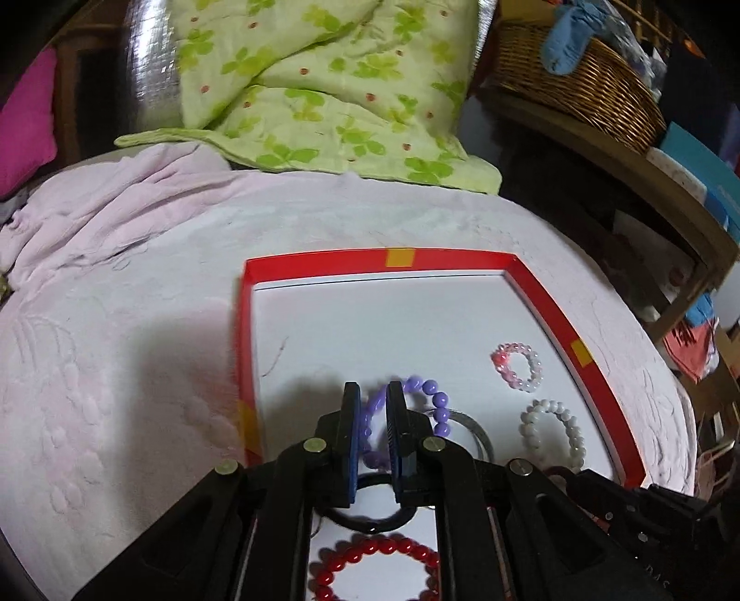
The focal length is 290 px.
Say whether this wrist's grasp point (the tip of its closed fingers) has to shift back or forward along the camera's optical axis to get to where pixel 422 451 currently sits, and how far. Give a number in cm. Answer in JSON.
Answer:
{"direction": "back", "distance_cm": 5.4}

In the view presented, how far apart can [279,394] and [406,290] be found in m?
0.132

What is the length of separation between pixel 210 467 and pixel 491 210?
522 millimetres

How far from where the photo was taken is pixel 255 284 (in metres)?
0.205

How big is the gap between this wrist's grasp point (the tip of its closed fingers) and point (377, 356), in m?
0.058

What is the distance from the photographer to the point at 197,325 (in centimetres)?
18.4

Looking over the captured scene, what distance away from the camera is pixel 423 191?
43.6 cm

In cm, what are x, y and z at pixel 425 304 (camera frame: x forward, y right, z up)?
(22.8, 4.5, 1.1)

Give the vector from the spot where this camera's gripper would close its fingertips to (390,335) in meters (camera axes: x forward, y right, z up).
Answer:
(0.071, 0.015, 0.022)

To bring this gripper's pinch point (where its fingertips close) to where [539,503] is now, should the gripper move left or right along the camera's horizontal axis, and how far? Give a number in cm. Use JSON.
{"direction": "right", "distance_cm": 4.6}

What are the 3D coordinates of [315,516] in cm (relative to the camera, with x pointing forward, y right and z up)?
(11.4, -2.7, -9.9)

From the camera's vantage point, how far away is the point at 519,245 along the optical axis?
1.217 feet

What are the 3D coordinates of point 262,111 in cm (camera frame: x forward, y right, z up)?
(45.7, -22.8, 44.0)

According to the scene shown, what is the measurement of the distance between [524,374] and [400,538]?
0.508 ft

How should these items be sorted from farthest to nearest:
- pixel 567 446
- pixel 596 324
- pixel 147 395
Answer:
pixel 596 324 → pixel 567 446 → pixel 147 395

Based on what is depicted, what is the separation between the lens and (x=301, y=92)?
0.458m

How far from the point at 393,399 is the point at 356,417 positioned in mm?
18

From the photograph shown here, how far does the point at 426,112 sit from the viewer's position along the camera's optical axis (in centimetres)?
55.1

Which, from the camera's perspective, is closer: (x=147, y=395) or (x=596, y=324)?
(x=147, y=395)

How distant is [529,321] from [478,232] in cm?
17.3

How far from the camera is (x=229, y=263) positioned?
239mm

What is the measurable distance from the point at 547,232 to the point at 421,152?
12.28 inches

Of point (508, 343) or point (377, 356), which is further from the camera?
point (508, 343)

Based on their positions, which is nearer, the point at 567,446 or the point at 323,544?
the point at 323,544

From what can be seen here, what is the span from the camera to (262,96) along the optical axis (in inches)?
17.77

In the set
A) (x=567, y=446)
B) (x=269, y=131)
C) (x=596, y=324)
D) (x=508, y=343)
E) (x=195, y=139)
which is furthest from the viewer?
(x=269, y=131)

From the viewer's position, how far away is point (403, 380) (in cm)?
17.9
